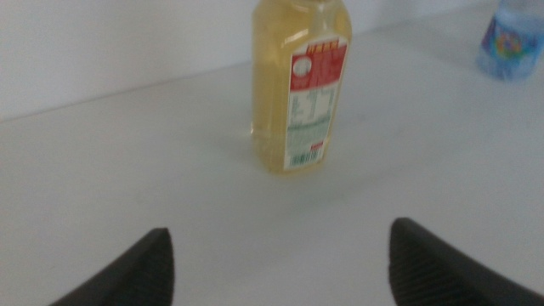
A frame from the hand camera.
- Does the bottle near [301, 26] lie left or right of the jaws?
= right
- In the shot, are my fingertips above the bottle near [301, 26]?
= no
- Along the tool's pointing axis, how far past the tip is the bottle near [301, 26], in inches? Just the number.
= 5.9
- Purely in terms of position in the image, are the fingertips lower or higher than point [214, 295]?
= higher
